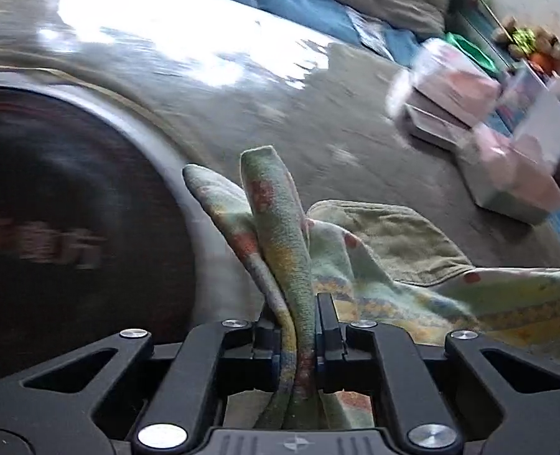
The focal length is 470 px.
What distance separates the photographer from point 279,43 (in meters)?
0.467

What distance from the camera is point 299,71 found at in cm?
44.8

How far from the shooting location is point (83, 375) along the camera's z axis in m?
0.086

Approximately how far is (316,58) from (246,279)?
0.314 meters

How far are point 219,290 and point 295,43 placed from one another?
340mm

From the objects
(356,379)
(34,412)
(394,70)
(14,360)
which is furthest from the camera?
(394,70)

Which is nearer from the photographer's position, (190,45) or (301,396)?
(301,396)

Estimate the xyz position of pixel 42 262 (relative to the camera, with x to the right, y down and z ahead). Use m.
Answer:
(-0.119, 0.020, 0.211)

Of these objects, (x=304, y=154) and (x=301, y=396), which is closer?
(x=301, y=396)

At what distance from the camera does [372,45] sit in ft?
5.059

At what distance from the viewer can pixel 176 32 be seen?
15.19 inches

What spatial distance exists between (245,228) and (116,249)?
0.111 metres

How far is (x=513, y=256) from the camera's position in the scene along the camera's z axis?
0.442 meters

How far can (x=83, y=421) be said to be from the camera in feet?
0.213

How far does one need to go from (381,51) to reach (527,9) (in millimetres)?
1035

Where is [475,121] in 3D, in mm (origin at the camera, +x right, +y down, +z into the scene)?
(264, -141, 573)

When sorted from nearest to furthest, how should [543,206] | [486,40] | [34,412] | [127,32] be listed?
1. [34,412]
2. [127,32]
3. [543,206]
4. [486,40]

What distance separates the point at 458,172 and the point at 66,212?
0.414 meters

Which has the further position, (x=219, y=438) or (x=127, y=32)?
(x=127, y=32)

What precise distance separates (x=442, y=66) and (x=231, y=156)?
372 millimetres

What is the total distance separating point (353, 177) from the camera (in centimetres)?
38.0

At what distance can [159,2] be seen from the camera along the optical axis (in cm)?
40.5

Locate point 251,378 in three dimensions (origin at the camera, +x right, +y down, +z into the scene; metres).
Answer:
(-0.007, 0.036, 0.104)
